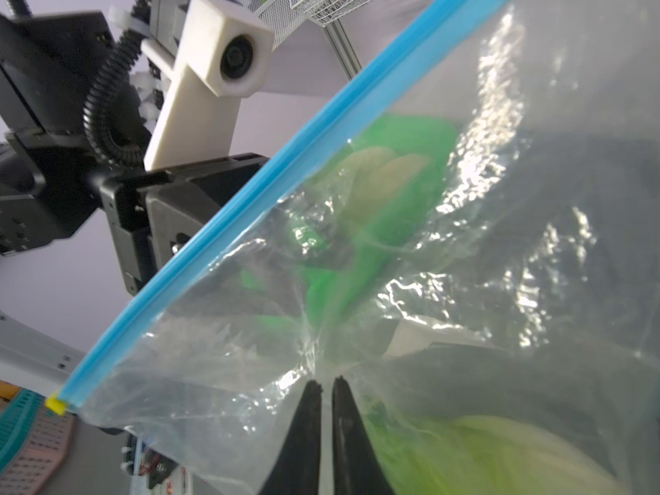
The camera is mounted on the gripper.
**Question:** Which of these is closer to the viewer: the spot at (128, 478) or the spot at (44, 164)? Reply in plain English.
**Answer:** The spot at (44, 164) is closer to the camera.

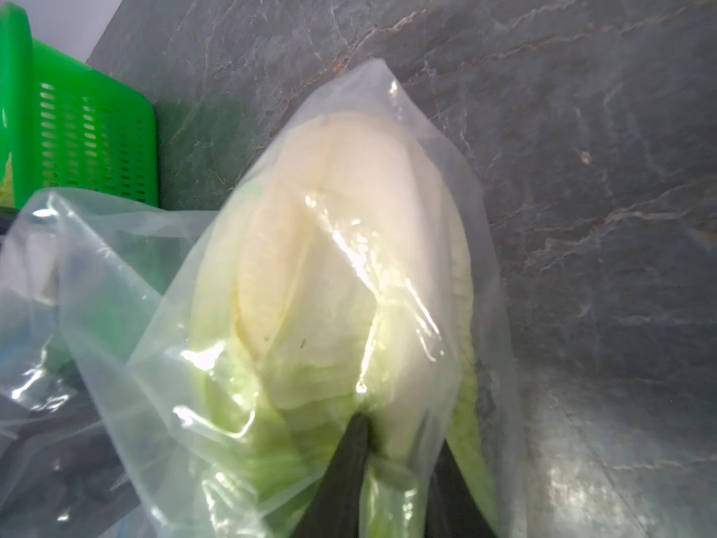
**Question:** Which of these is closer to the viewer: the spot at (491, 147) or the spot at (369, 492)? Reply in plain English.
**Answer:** The spot at (369, 492) is closer to the camera.

